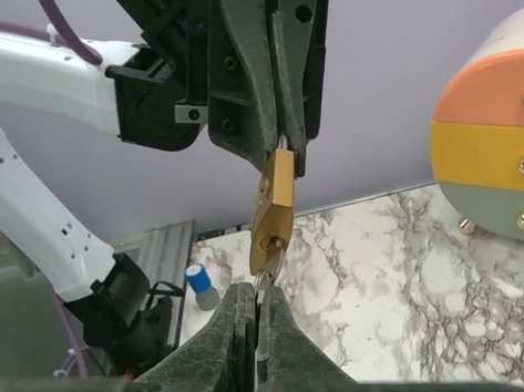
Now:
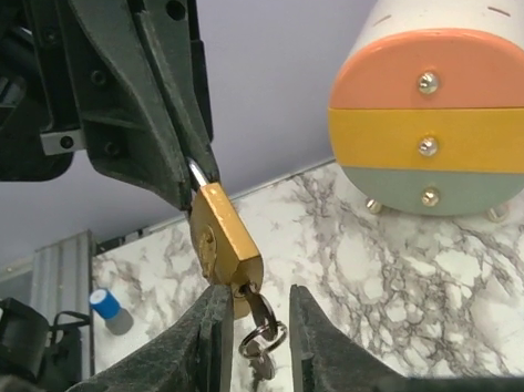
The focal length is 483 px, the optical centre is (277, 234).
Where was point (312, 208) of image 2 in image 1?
[404, 223]
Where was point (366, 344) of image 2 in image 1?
[438, 352]
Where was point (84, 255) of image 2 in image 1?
[186, 240]
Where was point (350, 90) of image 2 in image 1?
[455, 104]
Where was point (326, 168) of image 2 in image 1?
[424, 189]
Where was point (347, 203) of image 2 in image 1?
[440, 222]
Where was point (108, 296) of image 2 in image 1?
[202, 271]
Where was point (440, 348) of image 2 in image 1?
[517, 367]
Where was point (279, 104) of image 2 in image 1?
[385, 123]
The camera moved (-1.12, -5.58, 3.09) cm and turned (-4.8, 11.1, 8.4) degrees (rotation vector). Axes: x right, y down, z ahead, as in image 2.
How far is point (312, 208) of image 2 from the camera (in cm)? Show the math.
Match in image 1: (404, 223)
Lens distortion: small
Without the rotation = (404, 223) rotated by (4.8, -11.1, -8.4) degrees = (303, 172)
Shift in y = 172 - 208 = -36 px
Pixels from centre = 172 - 234 = -62 px
Depth = (focal length * move down - pixels from centre * move ahead) / shift = (483 * (-5.58) - (-62) * 3.09) / (-36) = (-2695.14 - (-191.58)) / (-36) = -2503.56 / (-36) = 69.5 cm
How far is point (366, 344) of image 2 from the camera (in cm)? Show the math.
Match in image 1: (438, 352)
Lens distortion: small
Without the rotation = (438, 352) rotated by (4.8, -11.1, -8.4) degrees = (349, 289)
Shift in y = 289 - 344 = -55 px
Pixels from centre = 289 - 234 = 55 px
Depth = (focal length * move down - pixels from centre * move ahead) / shift = (483 * (-5.58) - 55 * 3.09) / (-55) = (-2695.14 - 169.95) / (-55) = -2865.09 / (-55) = 52.1 cm
